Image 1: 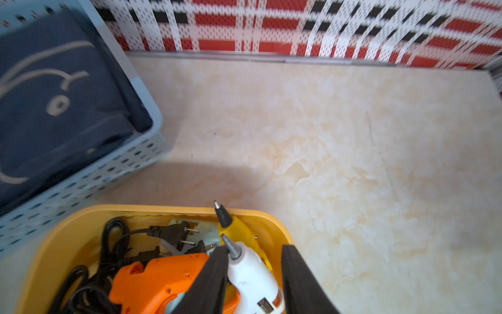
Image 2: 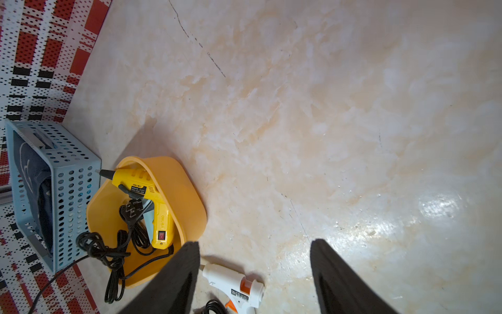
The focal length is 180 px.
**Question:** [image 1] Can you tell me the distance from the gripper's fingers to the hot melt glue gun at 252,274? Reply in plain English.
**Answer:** Approximately 0.06m.

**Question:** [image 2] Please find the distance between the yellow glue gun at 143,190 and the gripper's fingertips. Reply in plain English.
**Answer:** The fingertips are 0.24m from the yellow glue gun at 143,190.

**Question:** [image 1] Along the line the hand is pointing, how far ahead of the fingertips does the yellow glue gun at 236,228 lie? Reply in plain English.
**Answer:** 0.06m in the pointing direction.

